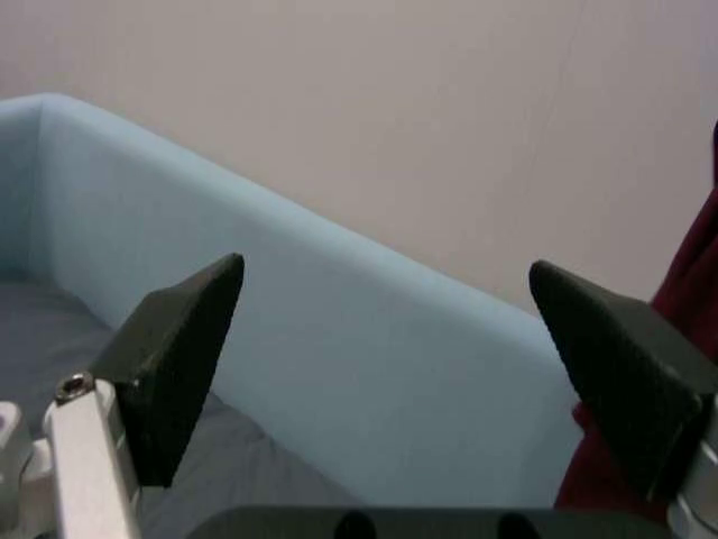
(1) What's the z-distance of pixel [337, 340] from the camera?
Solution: 75.3 cm
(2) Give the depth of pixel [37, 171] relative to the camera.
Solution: 93.0 cm
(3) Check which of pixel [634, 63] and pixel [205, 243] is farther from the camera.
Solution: Pixel [205, 243]
